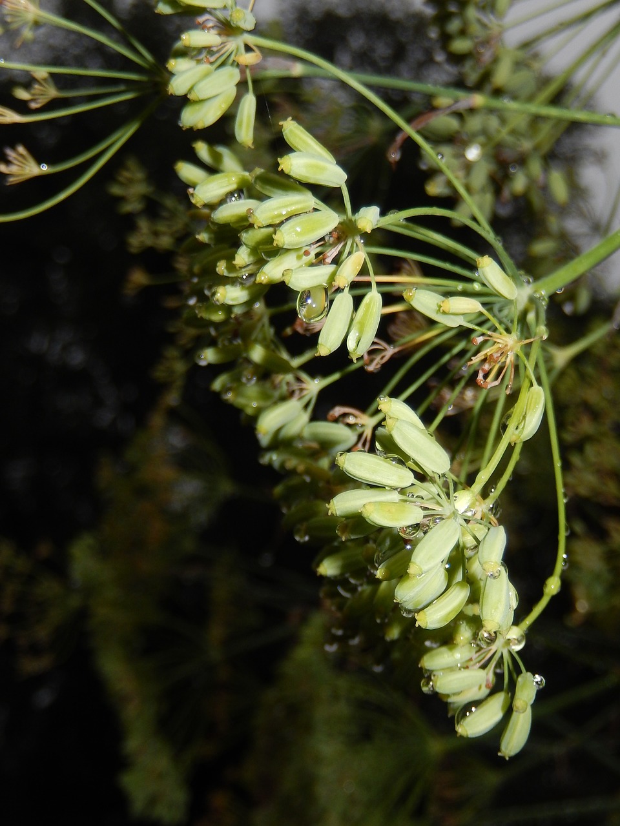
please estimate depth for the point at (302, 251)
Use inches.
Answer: It's roughly 3.5 inches from the lens.
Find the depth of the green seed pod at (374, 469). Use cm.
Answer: 8.3 centimeters or so.
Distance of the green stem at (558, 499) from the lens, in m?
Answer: Estimated at 0.089 meters.
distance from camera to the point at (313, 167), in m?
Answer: Its depth is about 0.089 meters.
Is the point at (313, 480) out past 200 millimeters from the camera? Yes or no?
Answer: No
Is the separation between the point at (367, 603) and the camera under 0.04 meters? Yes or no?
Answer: No
